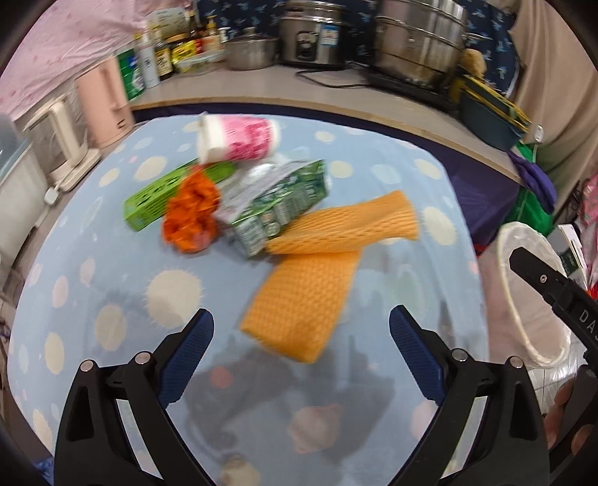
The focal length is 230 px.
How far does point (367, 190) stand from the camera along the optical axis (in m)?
0.289

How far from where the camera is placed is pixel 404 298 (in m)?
0.210

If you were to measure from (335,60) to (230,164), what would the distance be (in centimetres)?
63.1

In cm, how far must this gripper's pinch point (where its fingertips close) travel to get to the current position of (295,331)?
4.5

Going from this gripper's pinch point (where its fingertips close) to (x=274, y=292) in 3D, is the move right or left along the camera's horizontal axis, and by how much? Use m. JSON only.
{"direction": "left", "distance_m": 0.020}

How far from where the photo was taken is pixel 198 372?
0.514 feet

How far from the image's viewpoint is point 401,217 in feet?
0.569

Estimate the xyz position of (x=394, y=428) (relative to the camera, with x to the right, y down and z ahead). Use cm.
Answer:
(8.1, 15.9, 13.7)

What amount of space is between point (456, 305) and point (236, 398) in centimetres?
24.2

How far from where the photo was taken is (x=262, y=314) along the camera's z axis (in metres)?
0.171

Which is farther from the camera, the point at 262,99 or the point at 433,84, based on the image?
the point at 433,84

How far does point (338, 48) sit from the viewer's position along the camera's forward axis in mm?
534

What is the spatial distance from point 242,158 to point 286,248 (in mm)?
113

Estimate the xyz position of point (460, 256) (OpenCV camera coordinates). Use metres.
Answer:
(0.211, 0.018, 0.248)

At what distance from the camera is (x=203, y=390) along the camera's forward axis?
148 millimetres

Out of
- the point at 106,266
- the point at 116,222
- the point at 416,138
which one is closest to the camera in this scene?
the point at 106,266

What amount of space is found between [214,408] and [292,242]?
15.6cm

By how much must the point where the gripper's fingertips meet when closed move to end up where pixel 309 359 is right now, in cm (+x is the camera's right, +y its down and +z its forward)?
(0.7, 5.3, 2.6)

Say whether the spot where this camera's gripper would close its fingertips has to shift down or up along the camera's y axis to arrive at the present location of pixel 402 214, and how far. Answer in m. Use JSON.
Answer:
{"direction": "up", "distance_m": 0.058}

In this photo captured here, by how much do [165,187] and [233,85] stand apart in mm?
422

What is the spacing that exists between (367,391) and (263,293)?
0.405 feet

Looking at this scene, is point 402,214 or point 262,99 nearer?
point 402,214

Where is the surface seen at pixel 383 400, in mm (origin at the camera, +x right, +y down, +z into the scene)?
(71, 134, 153)

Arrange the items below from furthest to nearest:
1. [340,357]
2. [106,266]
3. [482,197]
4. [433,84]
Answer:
[482,197] → [433,84] → [106,266] → [340,357]

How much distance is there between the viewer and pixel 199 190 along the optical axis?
0.190 metres

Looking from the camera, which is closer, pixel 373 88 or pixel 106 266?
pixel 106 266

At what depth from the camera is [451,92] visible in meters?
0.524
